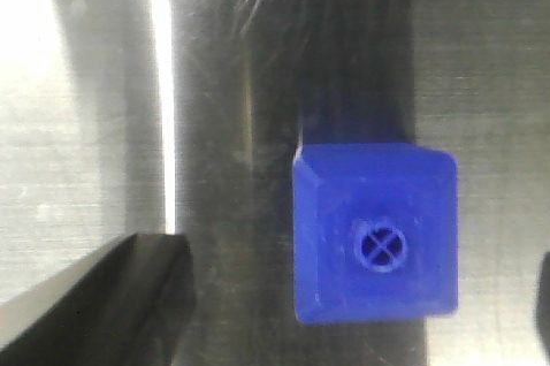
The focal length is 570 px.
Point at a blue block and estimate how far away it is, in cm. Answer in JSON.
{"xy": [374, 203], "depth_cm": 14.5}
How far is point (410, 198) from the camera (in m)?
0.147
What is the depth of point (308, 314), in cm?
16.4
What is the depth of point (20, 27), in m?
0.194
